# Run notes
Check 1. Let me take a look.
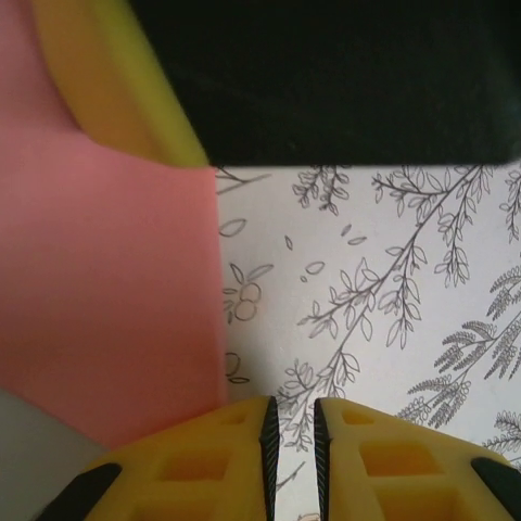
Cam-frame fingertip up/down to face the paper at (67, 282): Up
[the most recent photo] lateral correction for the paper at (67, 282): Left 0.042 m
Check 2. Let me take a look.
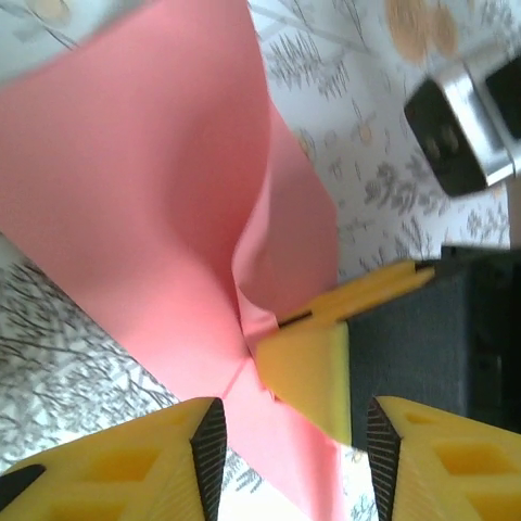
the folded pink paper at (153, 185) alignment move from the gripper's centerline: Left 0.041 m, then up 0.038 m
